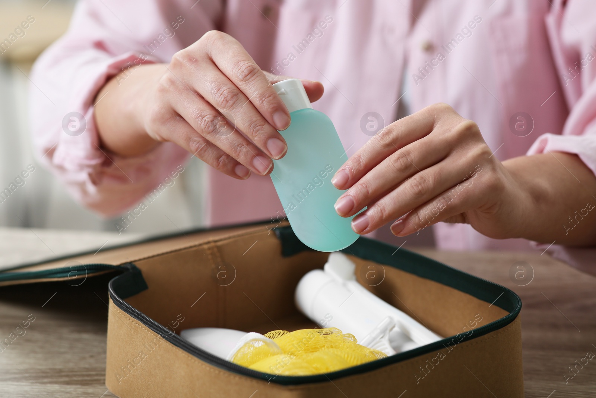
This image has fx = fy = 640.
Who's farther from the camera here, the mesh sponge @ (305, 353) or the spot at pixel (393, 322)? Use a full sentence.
Of the mesh sponge @ (305, 353) and the spot at pixel (393, 322), the camera is farther from the spot at pixel (393, 322).
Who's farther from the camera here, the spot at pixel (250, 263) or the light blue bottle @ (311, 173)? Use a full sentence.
Of the spot at pixel (250, 263) and the light blue bottle @ (311, 173), the camera is farther from the spot at pixel (250, 263).
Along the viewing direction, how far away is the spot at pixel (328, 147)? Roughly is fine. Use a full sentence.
The distance between the lens and the spot at pixel (328, 147) is 47 cm.
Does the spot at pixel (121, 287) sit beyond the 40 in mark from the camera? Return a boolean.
false
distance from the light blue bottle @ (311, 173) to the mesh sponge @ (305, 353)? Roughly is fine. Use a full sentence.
The real-world distance between the light blue bottle @ (311, 173) and the mesh sponge @ (305, 353) is approximately 13 cm.
